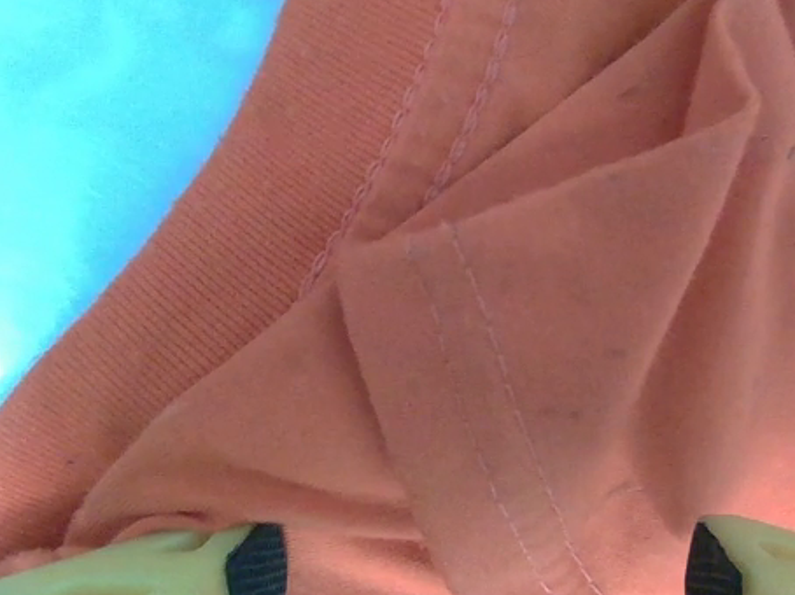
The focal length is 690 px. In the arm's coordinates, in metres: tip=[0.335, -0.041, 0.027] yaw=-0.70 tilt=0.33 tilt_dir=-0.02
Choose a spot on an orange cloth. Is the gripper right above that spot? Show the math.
Orange cloth: pixel (659, 158)
Where the gripper would land: (471, 517)
Offset right in the image ≈ 0.028 m
Offset up in the image ≈ 0.051 m
Image right, in the arm's axes = (cos(yaw), sin(yaw)) = (cos(-0.70), sin(-0.70)) = (0.765, -0.644)
Image up, in the arm's axes = (-sin(yaw), cos(yaw)) = (0.644, 0.765)
Move = offset right · image right + offset up · image up = 0.028 · (0.765, -0.644) + 0.051 · (0.644, 0.765) = (0.054, 0.021) m
Goal = tip + move = (0.335, -0.041) + (0.054, 0.021) = (0.389, -0.020) m
Length of the move = √(0.054² + 0.021²) = 0.058 m
Lined up (within 0.02 m)? 0.058 ≥ 0.02, so no
